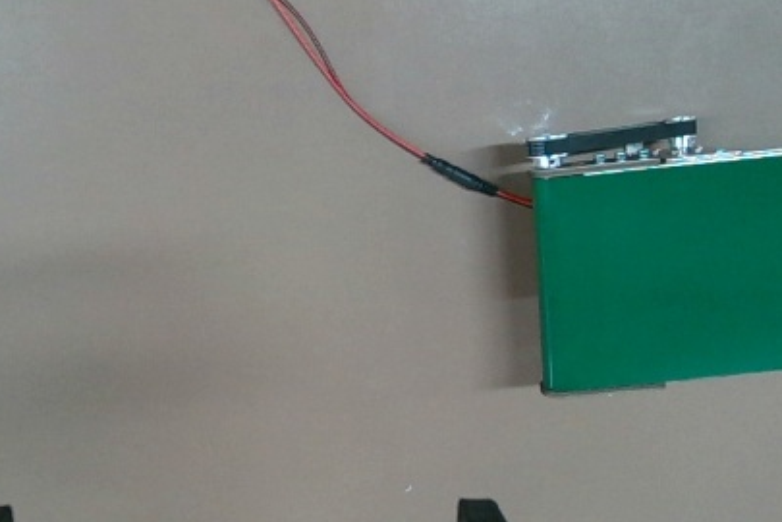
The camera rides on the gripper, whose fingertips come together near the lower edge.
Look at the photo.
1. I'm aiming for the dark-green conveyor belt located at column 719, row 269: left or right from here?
Right.
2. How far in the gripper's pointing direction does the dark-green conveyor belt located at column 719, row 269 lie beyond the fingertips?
33.2 cm.
